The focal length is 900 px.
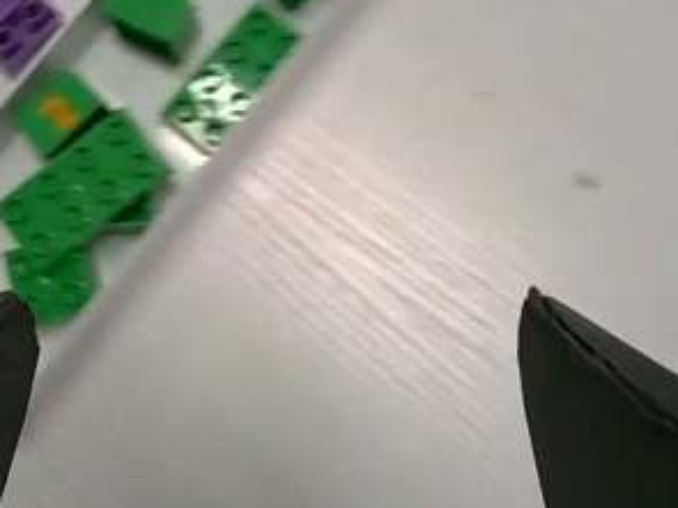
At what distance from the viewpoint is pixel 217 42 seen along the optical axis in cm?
38.0

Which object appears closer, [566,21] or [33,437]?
[33,437]

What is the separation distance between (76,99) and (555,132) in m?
0.197

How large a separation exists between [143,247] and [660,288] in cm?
21.4

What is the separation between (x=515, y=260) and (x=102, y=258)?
17.0cm

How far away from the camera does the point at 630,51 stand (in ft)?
1.268

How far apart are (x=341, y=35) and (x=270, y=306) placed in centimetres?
12.0

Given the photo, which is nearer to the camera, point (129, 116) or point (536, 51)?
point (129, 116)

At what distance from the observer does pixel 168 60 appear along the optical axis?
37.8 centimetres

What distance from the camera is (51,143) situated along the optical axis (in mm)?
342

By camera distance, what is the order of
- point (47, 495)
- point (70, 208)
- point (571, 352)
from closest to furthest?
point (571, 352), point (70, 208), point (47, 495)

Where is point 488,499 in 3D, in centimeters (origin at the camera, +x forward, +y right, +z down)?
(36.5, 5.9, 9.8)

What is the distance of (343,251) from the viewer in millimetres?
374

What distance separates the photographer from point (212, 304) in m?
0.371

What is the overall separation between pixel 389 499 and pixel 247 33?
0.198 m

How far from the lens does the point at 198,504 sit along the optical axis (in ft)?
1.187

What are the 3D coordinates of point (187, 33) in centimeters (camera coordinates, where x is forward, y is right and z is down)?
(36.2, -6.2, -9.0)

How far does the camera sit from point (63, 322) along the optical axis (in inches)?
14.34

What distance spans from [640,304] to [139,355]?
0.207 m

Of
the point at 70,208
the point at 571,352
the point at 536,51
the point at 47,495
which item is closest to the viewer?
the point at 571,352

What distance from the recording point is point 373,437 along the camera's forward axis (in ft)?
1.202

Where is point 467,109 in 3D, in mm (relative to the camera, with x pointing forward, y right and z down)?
(382, 54, -62)
